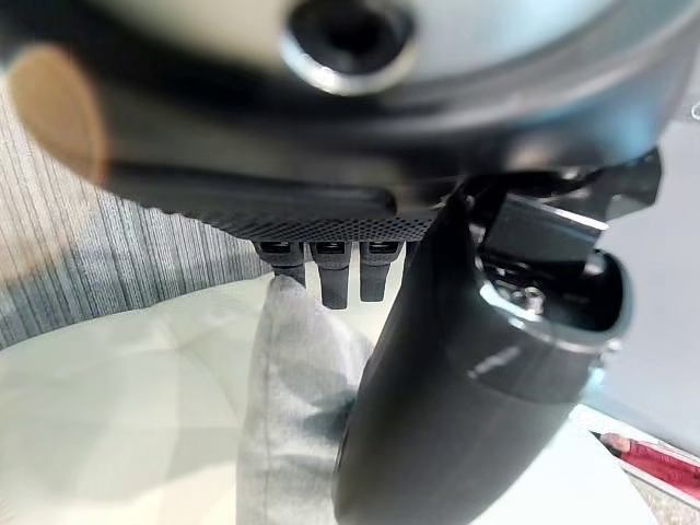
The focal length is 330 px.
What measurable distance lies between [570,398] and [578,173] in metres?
0.04

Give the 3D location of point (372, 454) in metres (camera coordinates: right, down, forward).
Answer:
(0.002, 0.050, 0.092)

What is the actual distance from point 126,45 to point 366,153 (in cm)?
3.9

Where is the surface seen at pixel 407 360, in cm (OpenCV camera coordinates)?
(1.0, 2.0, 7.9)

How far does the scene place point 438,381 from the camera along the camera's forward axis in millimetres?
73

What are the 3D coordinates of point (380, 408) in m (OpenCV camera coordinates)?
(0.004, 0.036, 0.089)

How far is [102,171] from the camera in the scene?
6.2 cm

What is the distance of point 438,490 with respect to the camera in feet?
0.27

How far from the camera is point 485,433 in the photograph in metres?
0.07

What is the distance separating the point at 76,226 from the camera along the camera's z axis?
0.41 metres

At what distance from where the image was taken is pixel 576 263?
6.1 centimetres

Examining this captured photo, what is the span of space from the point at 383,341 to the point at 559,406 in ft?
0.14

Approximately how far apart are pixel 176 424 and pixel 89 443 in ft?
0.22

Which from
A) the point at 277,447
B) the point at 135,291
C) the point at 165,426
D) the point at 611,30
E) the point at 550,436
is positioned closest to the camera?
the point at 611,30

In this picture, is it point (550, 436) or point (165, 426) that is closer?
point (550, 436)

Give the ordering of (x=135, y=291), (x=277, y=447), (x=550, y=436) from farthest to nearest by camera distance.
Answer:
(x=135, y=291) → (x=277, y=447) → (x=550, y=436)

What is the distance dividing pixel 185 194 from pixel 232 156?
0.01 meters

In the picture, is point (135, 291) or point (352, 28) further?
point (135, 291)

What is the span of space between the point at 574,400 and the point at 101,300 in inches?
21.32

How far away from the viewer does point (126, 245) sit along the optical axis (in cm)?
45.3

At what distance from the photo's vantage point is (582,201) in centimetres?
6.1

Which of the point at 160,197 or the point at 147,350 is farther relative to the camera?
the point at 147,350

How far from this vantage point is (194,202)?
0.229ft
